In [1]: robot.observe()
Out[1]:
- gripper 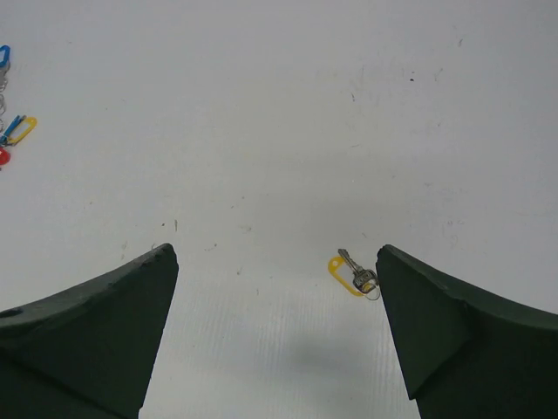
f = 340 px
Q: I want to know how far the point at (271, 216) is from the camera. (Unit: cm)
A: The depth is 38.3 cm.
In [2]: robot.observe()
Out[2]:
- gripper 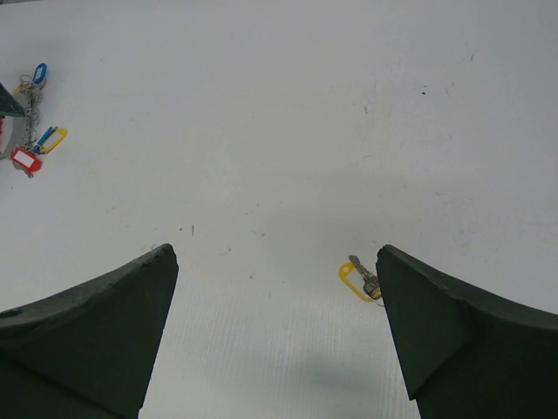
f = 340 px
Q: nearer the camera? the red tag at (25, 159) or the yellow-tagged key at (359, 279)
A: The yellow-tagged key.
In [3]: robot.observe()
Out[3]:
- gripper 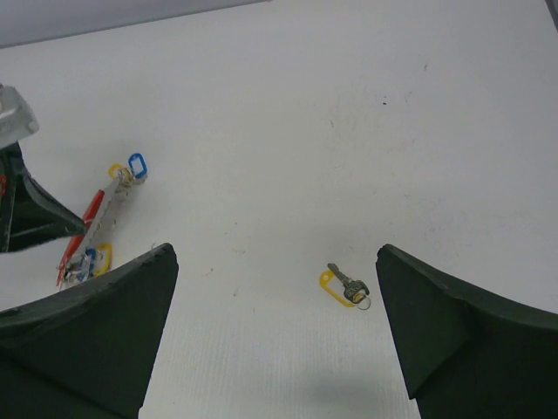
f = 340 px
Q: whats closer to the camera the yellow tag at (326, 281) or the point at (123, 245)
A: The yellow tag at (326, 281) is in front.
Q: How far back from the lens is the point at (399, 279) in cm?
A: 12.3 cm, roughly.
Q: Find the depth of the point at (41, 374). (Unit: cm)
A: I'd estimate 6.5 cm.
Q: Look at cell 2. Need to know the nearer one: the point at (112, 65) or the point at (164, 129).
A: It's the point at (164, 129).
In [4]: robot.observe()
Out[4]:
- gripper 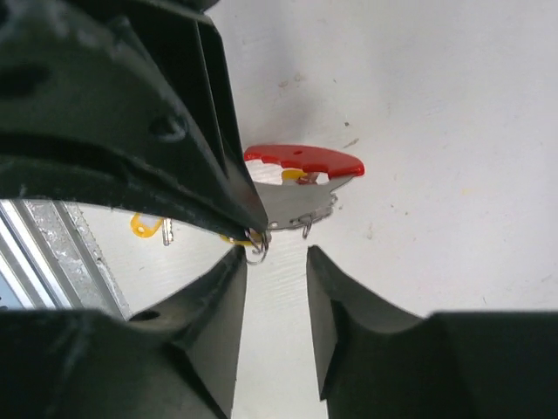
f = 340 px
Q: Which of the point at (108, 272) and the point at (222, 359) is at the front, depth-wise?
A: The point at (222, 359) is in front.
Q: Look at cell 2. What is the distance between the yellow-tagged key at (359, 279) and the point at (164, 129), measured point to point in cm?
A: Best guess: 34.2 cm.
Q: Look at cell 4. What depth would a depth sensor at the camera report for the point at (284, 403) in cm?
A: 38.0 cm or so.
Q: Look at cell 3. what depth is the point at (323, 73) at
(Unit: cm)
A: That's 49.2 cm.
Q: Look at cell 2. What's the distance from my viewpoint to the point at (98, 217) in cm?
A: The depth is 45.3 cm.
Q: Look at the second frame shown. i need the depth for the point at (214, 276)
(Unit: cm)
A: Somewhere near 38.7 cm.
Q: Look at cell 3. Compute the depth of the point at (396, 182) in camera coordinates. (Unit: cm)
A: It's 39.7 cm away.
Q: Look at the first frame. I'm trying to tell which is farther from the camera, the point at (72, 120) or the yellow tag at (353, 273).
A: It would be the point at (72, 120).
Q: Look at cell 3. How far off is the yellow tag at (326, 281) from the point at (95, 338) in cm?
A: They're about 30.1 cm apart.
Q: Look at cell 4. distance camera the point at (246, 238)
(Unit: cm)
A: I'd say 13.7 cm.
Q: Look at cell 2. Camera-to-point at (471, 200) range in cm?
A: Estimated at 36.0 cm.
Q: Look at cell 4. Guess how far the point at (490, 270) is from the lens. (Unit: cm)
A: Looks like 34.3 cm.
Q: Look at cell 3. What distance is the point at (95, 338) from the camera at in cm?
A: Maybe 8.3 cm.
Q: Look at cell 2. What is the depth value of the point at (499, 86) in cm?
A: Looks like 40.5 cm.
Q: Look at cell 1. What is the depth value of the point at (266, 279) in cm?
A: I'd estimate 36.0 cm.
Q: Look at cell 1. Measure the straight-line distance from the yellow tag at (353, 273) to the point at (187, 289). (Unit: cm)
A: Approximately 18.0 cm.
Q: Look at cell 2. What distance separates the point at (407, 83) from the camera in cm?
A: Looks like 43.3 cm.
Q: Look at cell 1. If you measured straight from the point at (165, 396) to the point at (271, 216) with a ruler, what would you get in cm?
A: I'd say 21.4 cm.
